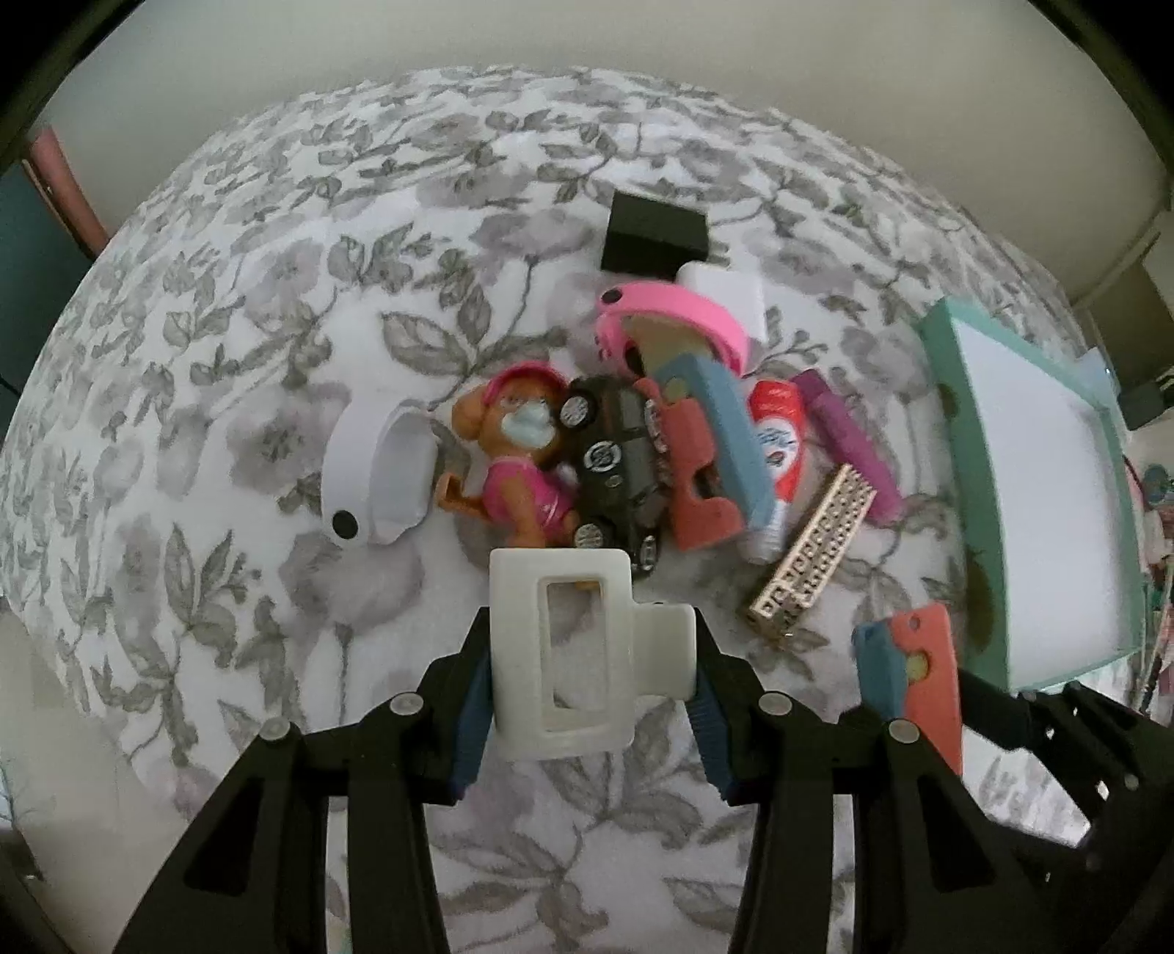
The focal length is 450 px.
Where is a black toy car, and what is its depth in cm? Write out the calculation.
Pixel: (613, 445)
Edge pixels: (578, 480), (667, 470)
Apparent span = √((667 - 578)² + (480 - 470)²) = 90 px
Physical span ≈ 3.1 cm
Depth = focal length × physical span / apparent span = 450 × 3.1 / 90 = 15.5 cm
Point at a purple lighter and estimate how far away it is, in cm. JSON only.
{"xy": [825, 405], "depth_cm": 18.3}
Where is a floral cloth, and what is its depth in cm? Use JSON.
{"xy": [409, 236], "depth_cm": 21.4}
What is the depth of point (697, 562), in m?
0.169
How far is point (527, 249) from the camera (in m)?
0.213
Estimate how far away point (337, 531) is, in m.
0.130
